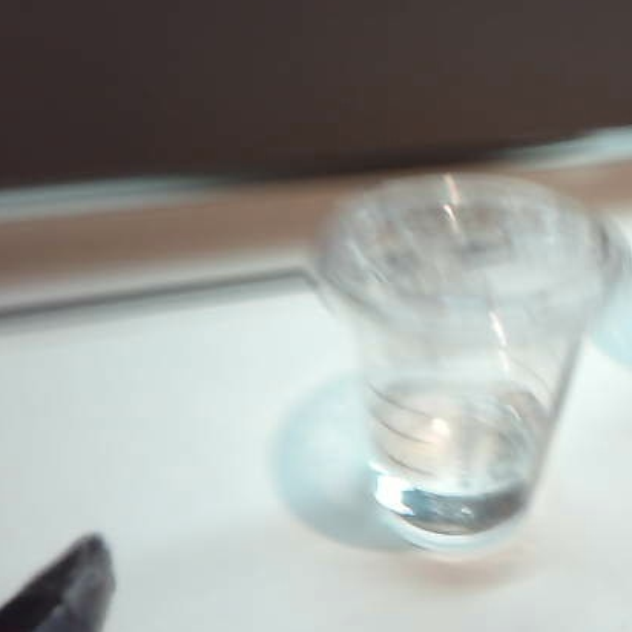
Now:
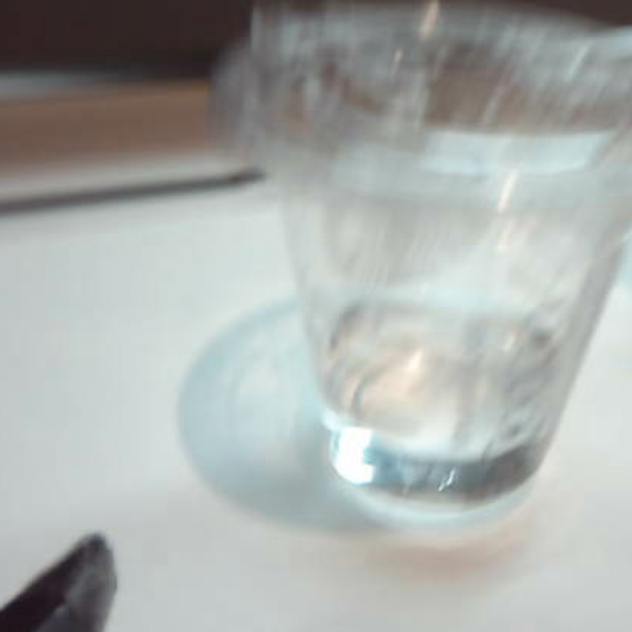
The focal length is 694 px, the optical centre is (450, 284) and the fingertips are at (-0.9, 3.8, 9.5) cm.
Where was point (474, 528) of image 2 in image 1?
[480, 550]
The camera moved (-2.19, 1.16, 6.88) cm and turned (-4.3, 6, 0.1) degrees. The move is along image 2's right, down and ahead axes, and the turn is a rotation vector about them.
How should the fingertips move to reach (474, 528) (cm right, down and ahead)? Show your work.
In image 1: (480, 550)
Lens distortion: small
Corrected for the turn = (480, 550) rotated by (4.3, -6, -0.1) degrees = (408, 492)
Shift in x = 408 − 474 = -66 px
Pixels from centre = 408 − 450 = -42 px
Depth = (focal length × move right − pixels from centre × move ahead) / shift = (694 × (-2.19) − (-42) × 6.88) / (-66) = (-1519.86 − (-288.96)) / (-66) = -1230.9 / (-66) = 18.7 cm
Right of the camera = (x − centre x) × depth / focal length = (474 − 450) × 18.7 / 694 = 0.6 cm
Down from the camera = (y − centre y) × depth / focal length = (528 − 284) × 18.7 / 694 = 6.6 cm
Offset = (right, down, depth) − fingertips = (0.6, 6.6, 18.7) − (-0.9, 3.8, 9.5) = (1.5, 2.8, 9.2) cm
Between the fingers? no
